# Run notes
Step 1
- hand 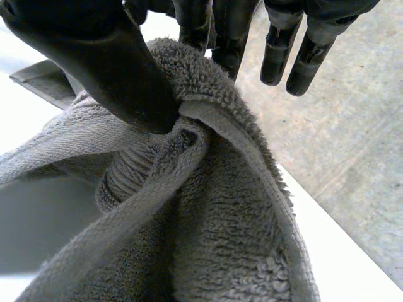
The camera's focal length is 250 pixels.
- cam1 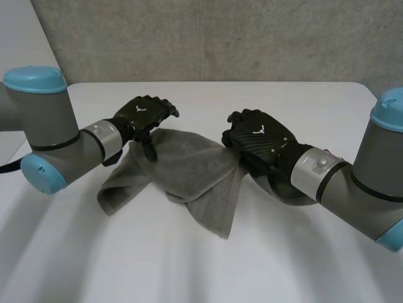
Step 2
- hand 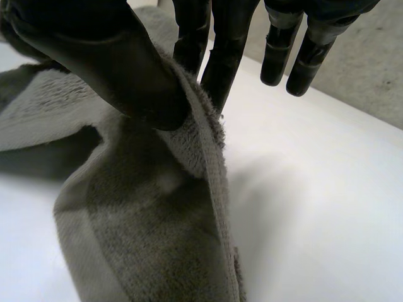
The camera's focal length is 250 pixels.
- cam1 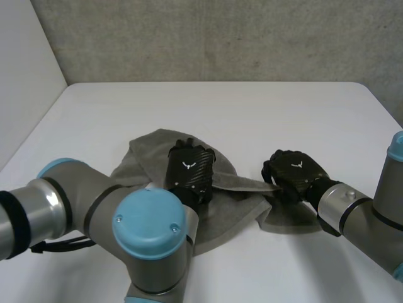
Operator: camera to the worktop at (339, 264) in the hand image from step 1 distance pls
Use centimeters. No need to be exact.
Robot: 46 cm
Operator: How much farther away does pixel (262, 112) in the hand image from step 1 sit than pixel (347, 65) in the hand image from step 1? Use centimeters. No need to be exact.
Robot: 17 cm
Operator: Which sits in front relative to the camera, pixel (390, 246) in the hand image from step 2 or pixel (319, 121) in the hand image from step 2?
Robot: Pixel (390, 246) in the hand image from step 2
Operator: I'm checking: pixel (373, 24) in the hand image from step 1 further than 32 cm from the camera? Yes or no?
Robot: Yes
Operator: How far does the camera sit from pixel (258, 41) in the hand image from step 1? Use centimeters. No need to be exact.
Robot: 84 cm
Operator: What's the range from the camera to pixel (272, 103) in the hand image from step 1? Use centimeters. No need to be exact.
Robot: 77 cm
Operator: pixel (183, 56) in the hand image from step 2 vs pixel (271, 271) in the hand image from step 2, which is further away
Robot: Pixel (271, 271) in the hand image from step 2
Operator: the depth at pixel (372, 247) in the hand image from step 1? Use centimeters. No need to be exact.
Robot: 54 cm
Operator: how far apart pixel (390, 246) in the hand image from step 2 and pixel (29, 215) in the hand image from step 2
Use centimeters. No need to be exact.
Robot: 36 cm
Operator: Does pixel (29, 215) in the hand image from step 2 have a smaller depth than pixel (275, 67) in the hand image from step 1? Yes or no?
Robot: No
